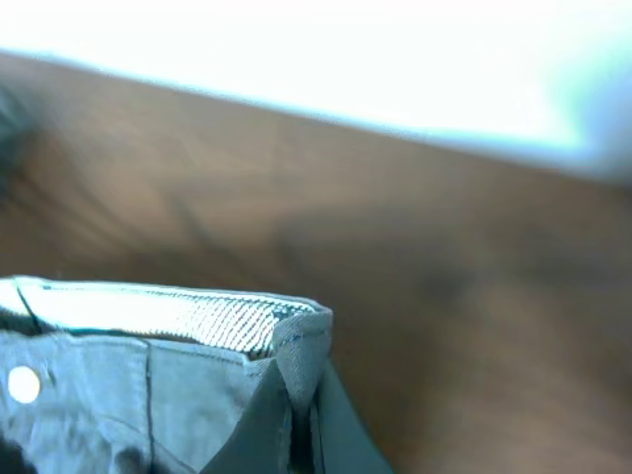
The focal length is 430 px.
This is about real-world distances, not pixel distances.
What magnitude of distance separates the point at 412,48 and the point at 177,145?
0.610ft

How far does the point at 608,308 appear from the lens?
231 millimetres

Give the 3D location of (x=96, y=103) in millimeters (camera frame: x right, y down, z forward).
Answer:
(-188, -115, 358)

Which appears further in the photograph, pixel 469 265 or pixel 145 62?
pixel 145 62

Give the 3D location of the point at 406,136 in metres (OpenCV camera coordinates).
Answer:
(0.061, -0.068, 0.290)

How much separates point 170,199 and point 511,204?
0.229m

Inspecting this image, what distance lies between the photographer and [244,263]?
0.918ft

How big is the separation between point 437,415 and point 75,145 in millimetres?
335

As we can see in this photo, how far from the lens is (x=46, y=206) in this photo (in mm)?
329

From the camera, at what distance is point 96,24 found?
1.085ft

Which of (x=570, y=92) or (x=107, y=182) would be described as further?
(x=107, y=182)

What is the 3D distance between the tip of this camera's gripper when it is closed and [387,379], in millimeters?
157

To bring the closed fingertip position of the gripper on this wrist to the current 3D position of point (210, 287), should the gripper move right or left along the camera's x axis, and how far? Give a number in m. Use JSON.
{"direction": "left", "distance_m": 0.066}

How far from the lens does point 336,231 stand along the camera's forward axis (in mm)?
276

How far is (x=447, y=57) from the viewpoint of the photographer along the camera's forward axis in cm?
23.6

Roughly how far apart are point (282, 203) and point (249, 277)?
0.055 metres

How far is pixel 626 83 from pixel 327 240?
0.175 meters

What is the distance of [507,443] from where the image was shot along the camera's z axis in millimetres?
218

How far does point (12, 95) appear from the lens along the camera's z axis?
356 millimetres

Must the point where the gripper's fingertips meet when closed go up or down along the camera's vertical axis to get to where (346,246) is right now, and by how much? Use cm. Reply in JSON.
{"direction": "up", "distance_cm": 2.8}

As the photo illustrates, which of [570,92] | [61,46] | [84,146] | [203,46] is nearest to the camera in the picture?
[570,92]

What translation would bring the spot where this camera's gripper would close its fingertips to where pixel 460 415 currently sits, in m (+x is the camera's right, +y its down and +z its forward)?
(0.079, 0.059, 0.131)

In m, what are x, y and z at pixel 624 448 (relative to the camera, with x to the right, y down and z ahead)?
(0.148, 0.101, 0.208)

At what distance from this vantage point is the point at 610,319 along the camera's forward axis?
0.229 metres

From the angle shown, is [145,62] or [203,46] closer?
[203,46]

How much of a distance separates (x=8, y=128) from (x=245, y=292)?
267 millimetres

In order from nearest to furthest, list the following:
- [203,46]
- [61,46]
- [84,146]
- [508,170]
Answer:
[508,170] → [203,46] → [84,146] → [61,46]
